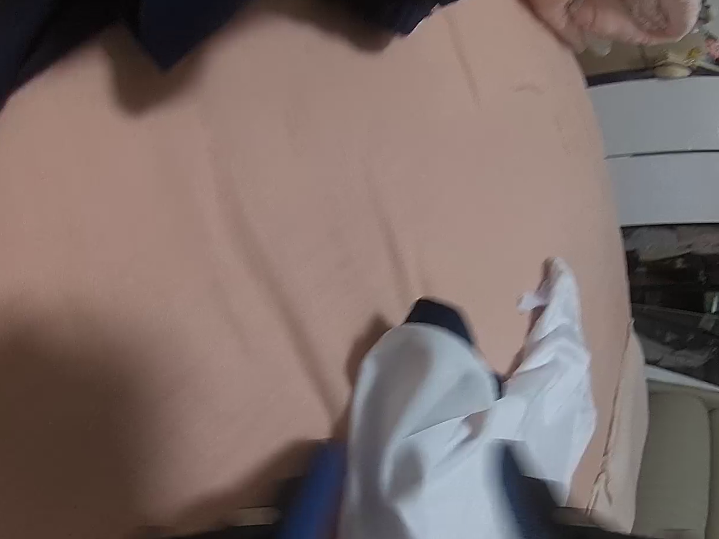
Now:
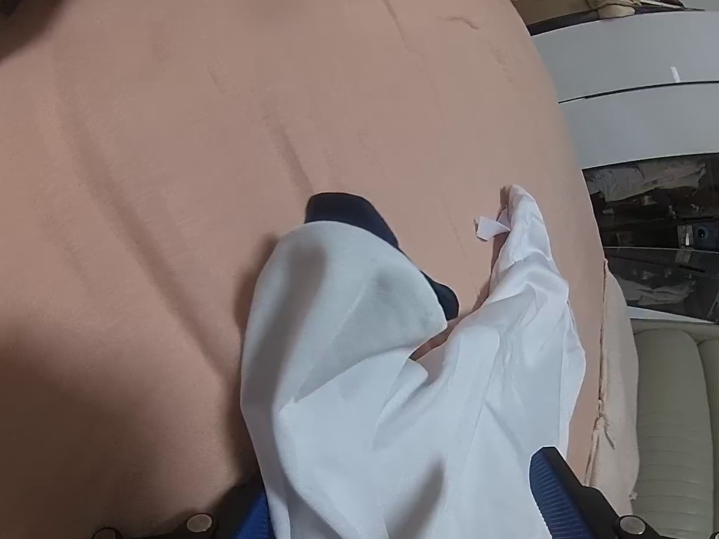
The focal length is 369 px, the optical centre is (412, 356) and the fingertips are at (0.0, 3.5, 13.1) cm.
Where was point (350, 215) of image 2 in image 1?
[445, 322]
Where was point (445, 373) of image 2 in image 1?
[484, 430]
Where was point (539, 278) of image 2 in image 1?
[565, 350]
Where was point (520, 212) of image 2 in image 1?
[558, 288]
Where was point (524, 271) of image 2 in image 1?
[553, 344]
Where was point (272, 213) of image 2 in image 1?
[376, 292]
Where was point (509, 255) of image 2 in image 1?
[543, 327]
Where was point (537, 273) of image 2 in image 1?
[564, 346]
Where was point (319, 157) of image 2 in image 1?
[410, 238]
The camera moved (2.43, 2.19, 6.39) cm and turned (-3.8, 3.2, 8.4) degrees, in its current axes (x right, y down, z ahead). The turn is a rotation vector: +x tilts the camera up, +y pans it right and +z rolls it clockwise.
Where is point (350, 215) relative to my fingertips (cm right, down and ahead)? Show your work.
In image 1: (445, 322)
Lens distortion: too large to triangulate
Estimated depth ≈ 14.1 cm
Right of the camera ≈ -2.5 cm
Down from the camera ≈ -5.7 cm
From the fingertips = (right, down, depth) - fingertips = (-2.5, -5.7, 14.1) - (0.0, 3.5, 13.1) = (-2.5, -9.2, 1.0) cm
Between the fingers? no
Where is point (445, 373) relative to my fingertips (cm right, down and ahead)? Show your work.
In image 1: (484, 430)
Lens distortion: too large to triangulate
Estimated depth ≈ 16.4 cm
Right of the camera = (x - centre x) · depth / focal length = (445 - 412) · 16.4 / 369 = 1.5 cm
Down from the camera = (y - centre y) · depth / focal length = (373 - 356) · 16.4 / 369 = 0.8 cm
From the fingertips = (right, down, depth) - fingertips = (1.5, 0.8, 16.4) - (0.0, 3.5, 13.1) = (1.5, -2.7, 3.3) cm
Between the fingers? no
